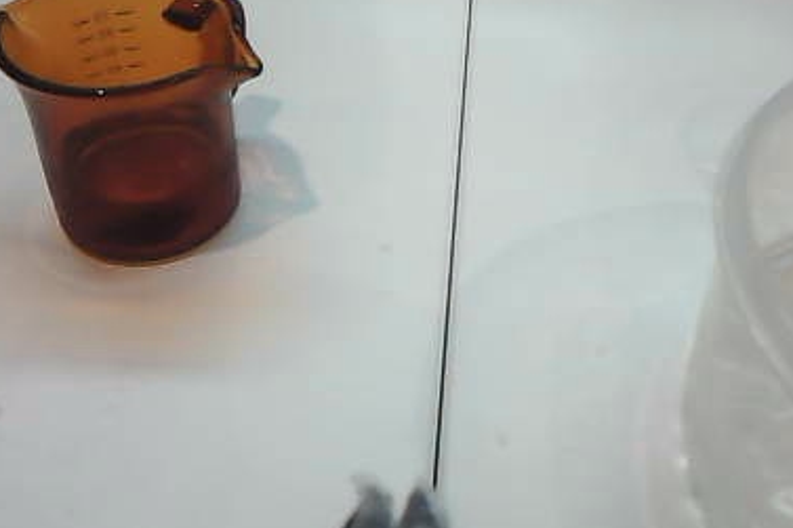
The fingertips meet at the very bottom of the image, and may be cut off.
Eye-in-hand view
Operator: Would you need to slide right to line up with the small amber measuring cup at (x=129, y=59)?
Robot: No.
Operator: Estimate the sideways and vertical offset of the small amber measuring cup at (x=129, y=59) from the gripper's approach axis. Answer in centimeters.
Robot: Left by 9.8 centimeters and down by 4.3 centimeters.
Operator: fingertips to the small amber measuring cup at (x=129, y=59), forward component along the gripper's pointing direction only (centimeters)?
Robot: 18.1 centimeters.
